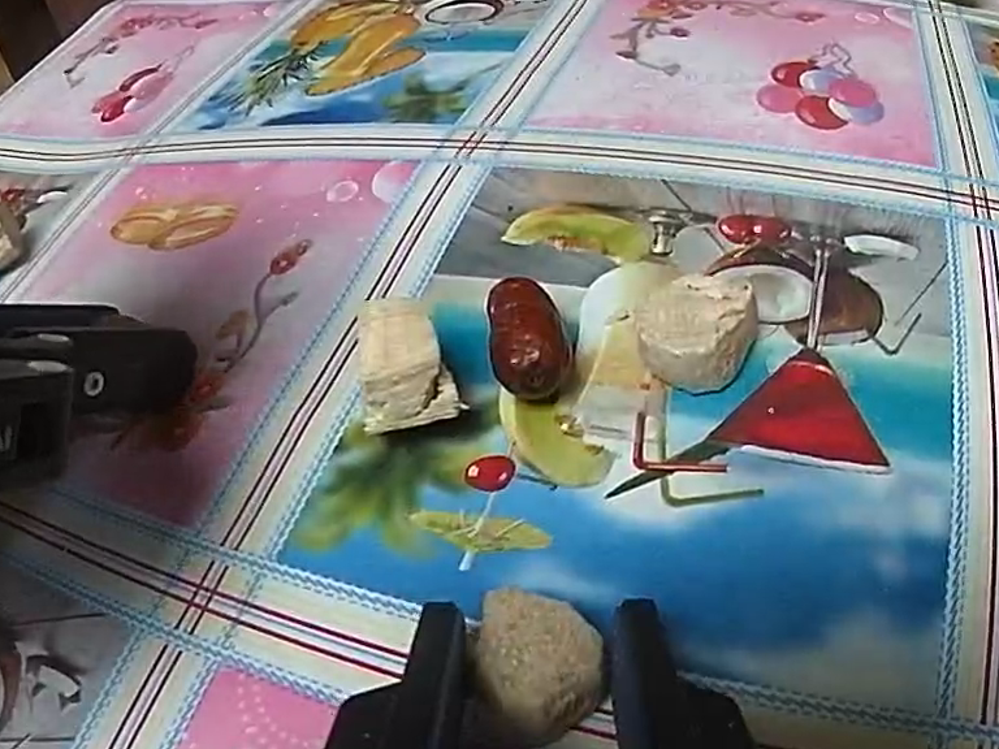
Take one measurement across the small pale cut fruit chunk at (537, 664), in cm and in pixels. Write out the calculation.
Physical size ≈ 2.3 cm
Edges: (537, 594), (537, 745)
Size in pixels = 745 - 594 = 151 px
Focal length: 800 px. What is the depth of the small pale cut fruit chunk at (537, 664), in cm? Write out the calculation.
Depth = focal length * physical size / size in pixels = 800 * 2.3 / 151 = 12.2 cm
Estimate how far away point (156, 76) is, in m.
0.32
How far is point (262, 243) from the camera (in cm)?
21.4
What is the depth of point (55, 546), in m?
0.16
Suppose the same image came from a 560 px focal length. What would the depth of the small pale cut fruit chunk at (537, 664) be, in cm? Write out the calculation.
Depth = focal length * physical size / size in pixels = 560 * 2.3 / 151 = 8.5 cm
